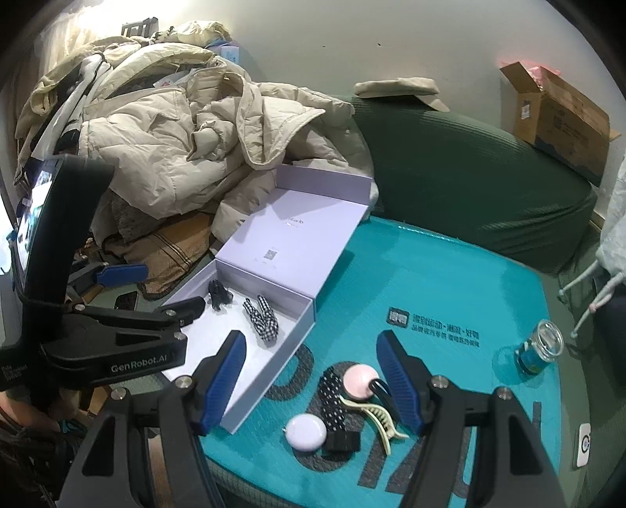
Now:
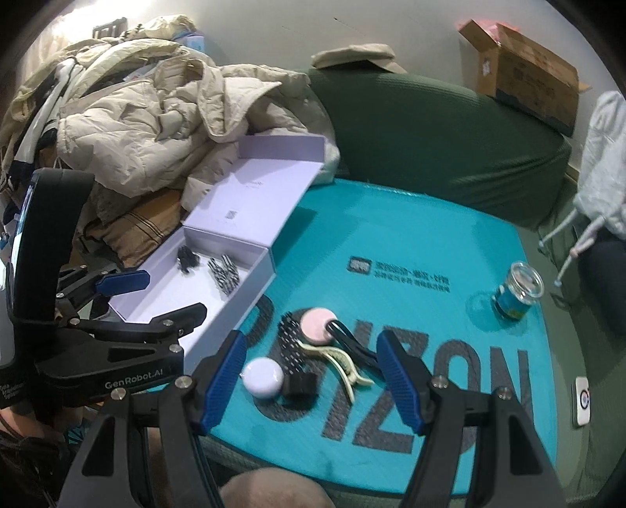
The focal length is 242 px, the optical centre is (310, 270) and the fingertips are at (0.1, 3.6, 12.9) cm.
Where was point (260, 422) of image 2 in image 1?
[300, 472]
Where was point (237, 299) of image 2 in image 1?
[280, 352]
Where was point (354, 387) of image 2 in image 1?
[391, 441]
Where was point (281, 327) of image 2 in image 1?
[324, 382]
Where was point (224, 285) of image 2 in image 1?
[264, 333]
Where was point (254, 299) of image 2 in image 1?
[293, 349]
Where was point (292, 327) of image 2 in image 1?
[335, 383]
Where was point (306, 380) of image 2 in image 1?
[350, 437]
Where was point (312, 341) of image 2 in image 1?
[354, 397]
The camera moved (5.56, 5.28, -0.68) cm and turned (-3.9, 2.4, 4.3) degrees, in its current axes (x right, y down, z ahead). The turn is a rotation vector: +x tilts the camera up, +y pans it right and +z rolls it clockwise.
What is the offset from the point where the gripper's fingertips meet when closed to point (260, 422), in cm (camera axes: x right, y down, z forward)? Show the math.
Same point in image 1: (300, 472)
Lens distortion: too large to triangulate
Depth ≈ 24.7 cm
Right of the camera ≈ -6.0 cm
Down from the camera ≈ 18.5 cm
Offset = (right, down, depth) - fingertips = (-6.0, 18.5, 24.7) - (0.1, 3.6, 12.9) = (-6.1, 14.9, 11.8) cm
Between the fingers? no
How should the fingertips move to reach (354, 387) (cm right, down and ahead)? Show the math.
Same point in image 1: (391, 441)
Lens distortion: too large to triangulate
Depth ≈ 27.5 cm
Right of the camera ≈ 5.6 cm
Down from the camera ≈ 14.7 cm
Offset = (right, down, depth) - fingertips = (5.6, 14.7, 27.5) - (0.1, 3.6, 12.9) = (5.5, 11.1, 14.6) cm
Between the fingers? no
